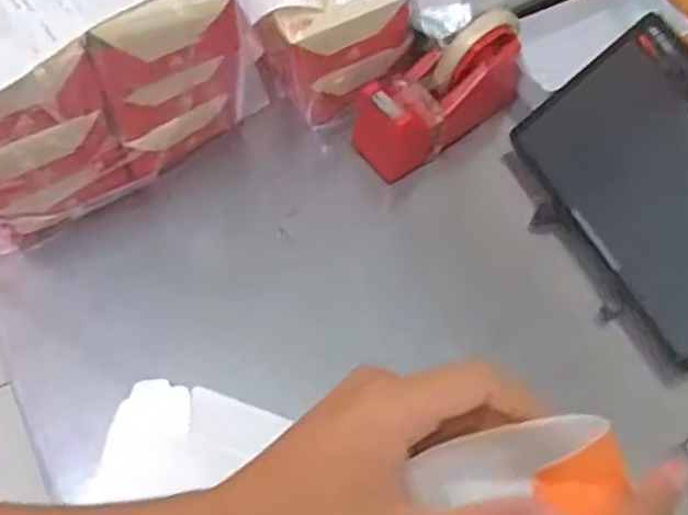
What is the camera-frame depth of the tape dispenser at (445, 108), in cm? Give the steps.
Edges: (353, 149), (520, 44)
Real span across the line of sight ≈ 17.5 cm
Span in pixels = √((520 − 353)² + (149 − 44)²) = 197 px
Focal length ≈ 820 px
Depth = focal length × real span / span in pixels = 820 × 17.5 / 197 = 72.8 cm
